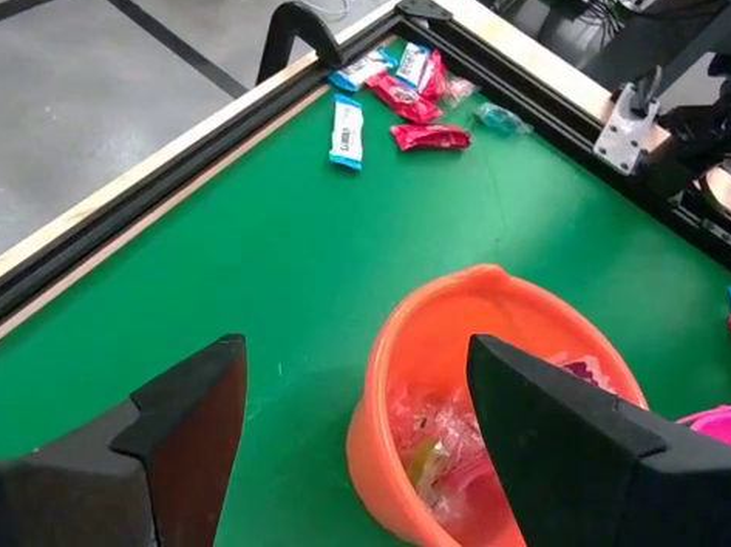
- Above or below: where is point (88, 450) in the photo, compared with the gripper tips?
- Point (88, 450) appears below the gripper tips in the photo.
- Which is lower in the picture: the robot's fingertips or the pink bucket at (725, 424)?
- In the picture, the pink bucket at (725, 424) appears lower than the robot's fingertips.
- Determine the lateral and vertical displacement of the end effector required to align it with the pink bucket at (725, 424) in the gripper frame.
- The sideways and vertical offset from the gripper's axis to the pink bucket at (725, 424) is 25 cm right and 14 cm down.
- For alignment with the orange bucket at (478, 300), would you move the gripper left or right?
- With the gripper as reference, the orange bucket at (478, 300) sits to the right.
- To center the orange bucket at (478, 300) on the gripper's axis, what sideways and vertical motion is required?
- In the tool frame, pointing the fingers straight at the orange bucket at (478, 300) calls for a shift of 9 cm right and 6 cm down.
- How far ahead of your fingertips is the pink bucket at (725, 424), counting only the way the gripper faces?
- Depth-wise, along the approach, the pink bucket at (725, 424) lies in front of the fingers by 17 cm.
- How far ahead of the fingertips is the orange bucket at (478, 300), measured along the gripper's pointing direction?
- The forward offset of the orange bucket at (478, 300) from the gripper's fingertips along the gripper's axis is 18 cm.
